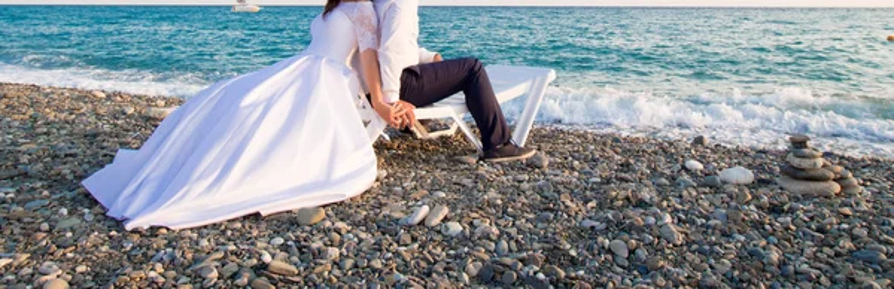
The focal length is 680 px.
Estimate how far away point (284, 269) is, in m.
3.13
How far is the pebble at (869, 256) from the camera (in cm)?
341.4
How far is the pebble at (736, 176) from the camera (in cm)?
486.3
